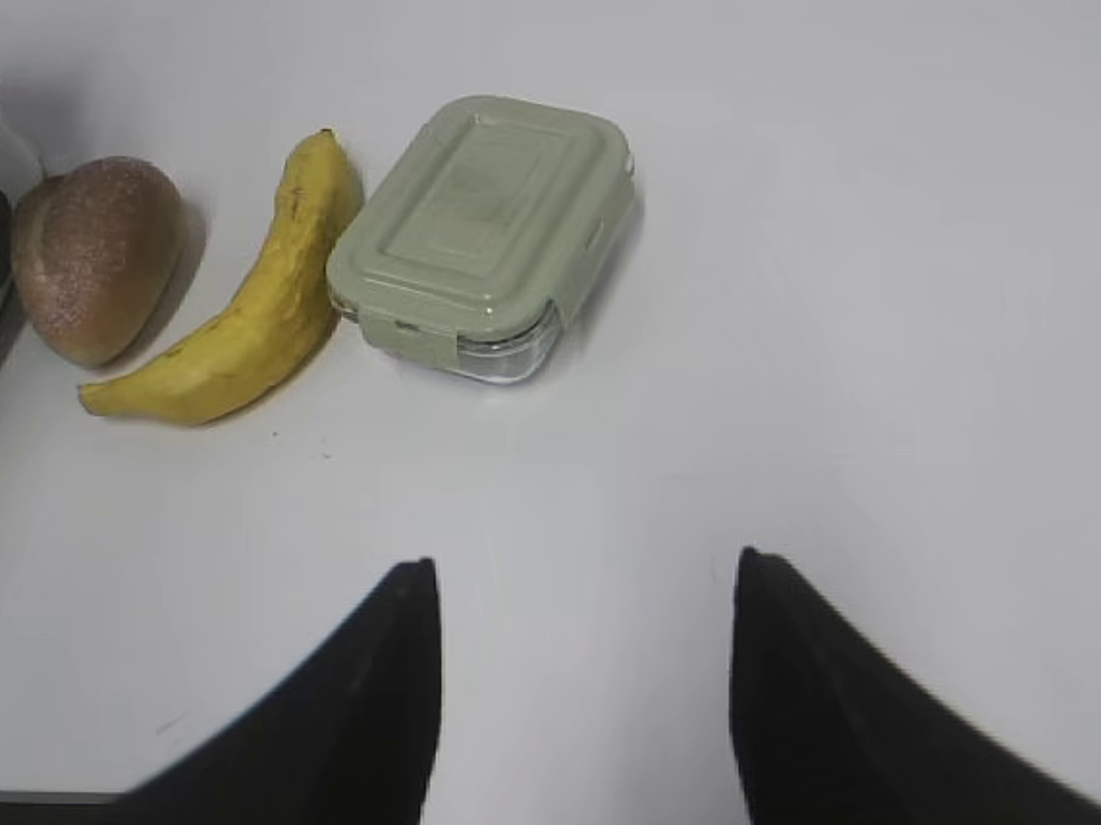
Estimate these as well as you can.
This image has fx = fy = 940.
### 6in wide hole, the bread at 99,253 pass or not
Yes

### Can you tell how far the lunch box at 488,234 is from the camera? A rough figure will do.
It's 16in away.

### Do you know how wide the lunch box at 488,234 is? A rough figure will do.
About 4in across.

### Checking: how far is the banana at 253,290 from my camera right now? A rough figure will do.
Approximately 17in.

